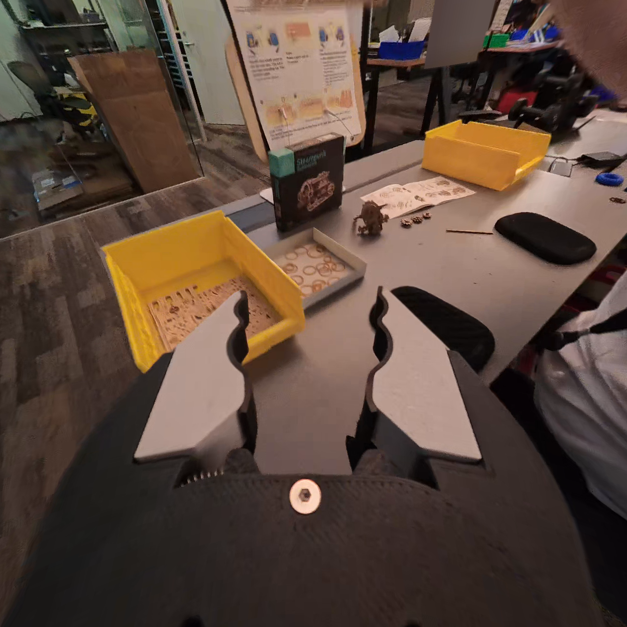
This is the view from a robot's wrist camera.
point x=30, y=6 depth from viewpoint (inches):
153.6
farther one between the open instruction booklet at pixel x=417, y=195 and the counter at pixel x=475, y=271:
open instruction booklet
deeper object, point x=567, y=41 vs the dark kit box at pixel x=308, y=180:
dark kit box at pixel x=308, y=180
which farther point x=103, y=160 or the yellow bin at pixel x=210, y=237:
point x=103, y=160
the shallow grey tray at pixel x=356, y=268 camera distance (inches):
21.0
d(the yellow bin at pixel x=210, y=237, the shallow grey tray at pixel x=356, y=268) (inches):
11.8
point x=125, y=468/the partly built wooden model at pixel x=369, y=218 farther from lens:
partly built wooden model at pixel x=369, y=218
